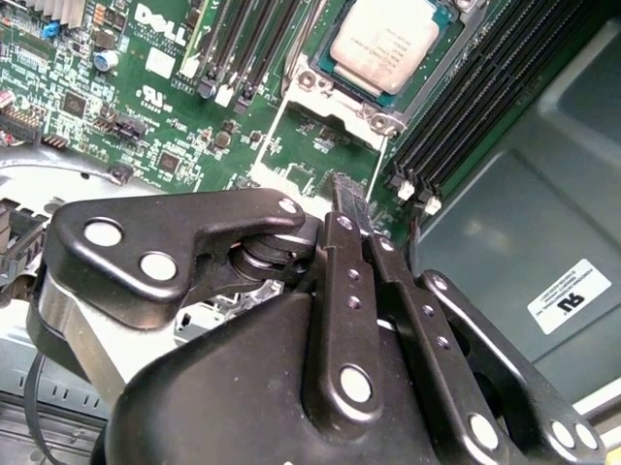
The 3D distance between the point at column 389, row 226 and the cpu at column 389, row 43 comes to 11.5 centimeters.
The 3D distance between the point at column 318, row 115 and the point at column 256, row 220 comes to 13.0 centimeters.
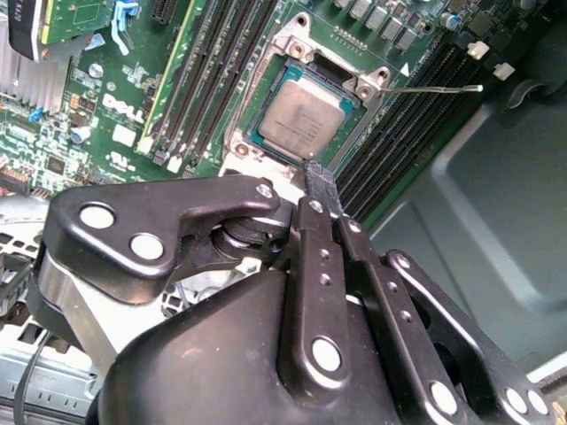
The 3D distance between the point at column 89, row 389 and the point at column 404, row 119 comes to 29.4 centimeters.
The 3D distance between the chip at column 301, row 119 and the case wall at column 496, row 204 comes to 11.5 centimeters.
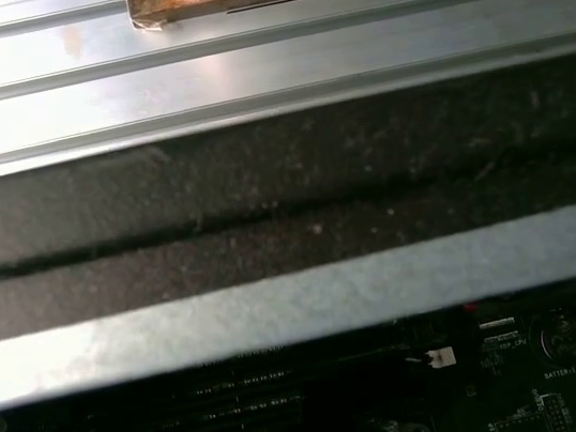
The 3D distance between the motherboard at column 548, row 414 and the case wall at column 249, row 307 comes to 18.8 centimeters.
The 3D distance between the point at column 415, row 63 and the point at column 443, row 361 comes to 15.4 centimeters.
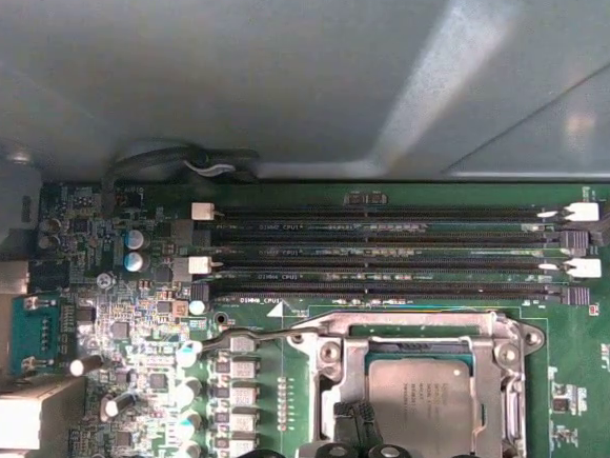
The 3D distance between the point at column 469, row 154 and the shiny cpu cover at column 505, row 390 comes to 9.4 centimeters.
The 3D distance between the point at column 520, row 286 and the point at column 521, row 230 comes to 2.3 centimeters.
